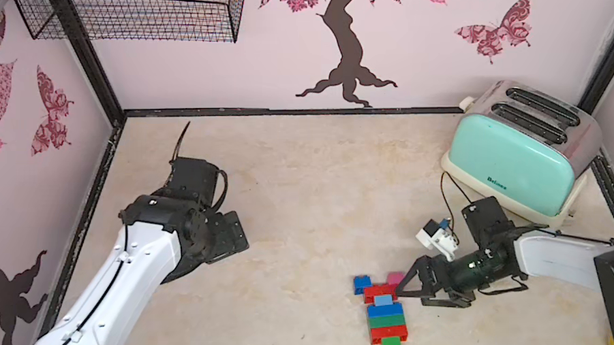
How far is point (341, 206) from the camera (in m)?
1.07
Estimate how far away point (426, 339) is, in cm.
88.3
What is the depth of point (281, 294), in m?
0.94
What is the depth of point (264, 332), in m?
0.90
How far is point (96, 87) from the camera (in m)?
1.16
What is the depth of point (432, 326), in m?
0.90
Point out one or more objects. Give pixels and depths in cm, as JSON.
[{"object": "mint green toaster", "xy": [531, 152], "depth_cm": 92.2}]
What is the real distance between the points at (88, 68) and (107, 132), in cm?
19.2
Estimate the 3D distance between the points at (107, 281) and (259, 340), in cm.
45.7
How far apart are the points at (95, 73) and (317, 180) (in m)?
0.57
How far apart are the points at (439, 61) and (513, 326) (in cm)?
62.3
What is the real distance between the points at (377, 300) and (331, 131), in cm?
45.8
